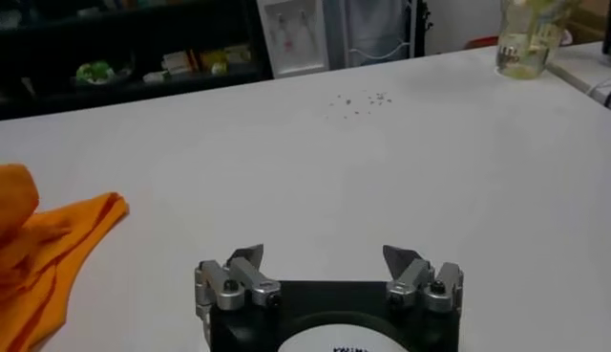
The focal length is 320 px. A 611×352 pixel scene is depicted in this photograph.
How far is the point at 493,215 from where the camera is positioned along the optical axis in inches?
12.58

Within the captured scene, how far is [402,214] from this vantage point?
0.34 m

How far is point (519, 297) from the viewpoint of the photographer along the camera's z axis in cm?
25.4

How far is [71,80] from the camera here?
186.6 centimetres

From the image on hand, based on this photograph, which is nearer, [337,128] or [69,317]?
[69,317]

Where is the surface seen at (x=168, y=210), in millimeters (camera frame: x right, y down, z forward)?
(-179, 38, 403)

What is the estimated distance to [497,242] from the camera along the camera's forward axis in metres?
0.29

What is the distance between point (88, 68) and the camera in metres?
1.77

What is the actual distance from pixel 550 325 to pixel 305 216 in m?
0.23

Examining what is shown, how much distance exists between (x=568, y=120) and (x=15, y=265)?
70.5 cm

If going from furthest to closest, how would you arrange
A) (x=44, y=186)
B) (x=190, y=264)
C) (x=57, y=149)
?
(x=57, y=149)
(x=44, y=186)
(x=190, y=264)

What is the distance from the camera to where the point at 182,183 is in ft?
1.46

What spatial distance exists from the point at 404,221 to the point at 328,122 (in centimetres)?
23.3

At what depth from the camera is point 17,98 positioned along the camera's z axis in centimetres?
195.9

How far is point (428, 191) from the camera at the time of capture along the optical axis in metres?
0.36

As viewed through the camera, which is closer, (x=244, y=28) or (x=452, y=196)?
(x=452, y=196)

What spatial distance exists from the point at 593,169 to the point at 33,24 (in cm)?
235.9

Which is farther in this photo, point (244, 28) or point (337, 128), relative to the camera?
point (244, 28)

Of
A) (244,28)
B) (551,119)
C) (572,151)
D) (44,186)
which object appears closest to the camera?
(572,151)

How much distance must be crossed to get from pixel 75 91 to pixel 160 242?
205.6 centimetres

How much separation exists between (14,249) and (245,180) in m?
0.28

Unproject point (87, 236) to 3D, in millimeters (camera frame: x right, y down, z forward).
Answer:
(-271, 68, 383)

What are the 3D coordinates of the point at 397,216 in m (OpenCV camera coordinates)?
(0.097, 0.038, 0.338)
